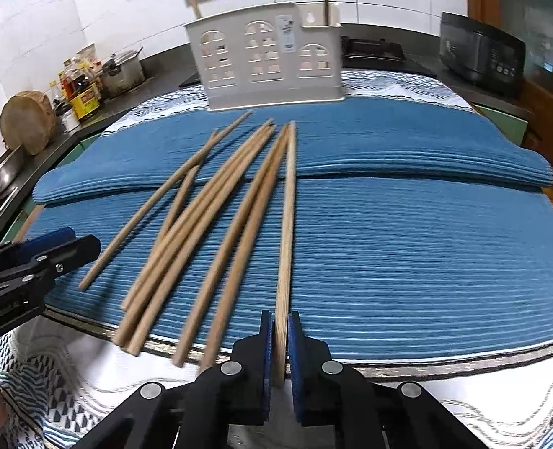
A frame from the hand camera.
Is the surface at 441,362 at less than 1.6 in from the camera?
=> no
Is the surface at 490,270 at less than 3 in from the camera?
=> no
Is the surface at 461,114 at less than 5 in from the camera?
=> no
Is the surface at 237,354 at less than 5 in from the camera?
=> yes
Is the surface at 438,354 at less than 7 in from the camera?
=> yes
